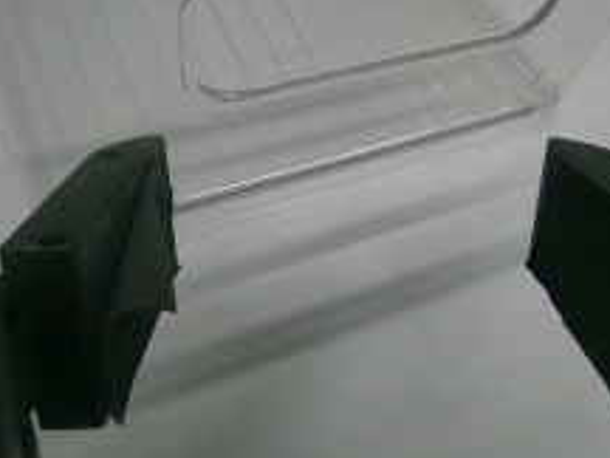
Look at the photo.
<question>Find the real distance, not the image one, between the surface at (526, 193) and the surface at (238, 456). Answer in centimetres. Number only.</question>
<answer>10.4</answer>
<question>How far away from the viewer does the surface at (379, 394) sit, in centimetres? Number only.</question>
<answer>13.9</answer>
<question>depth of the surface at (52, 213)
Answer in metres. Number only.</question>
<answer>0.082</answer>
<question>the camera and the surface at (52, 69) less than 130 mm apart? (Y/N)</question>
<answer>Y.</answer>
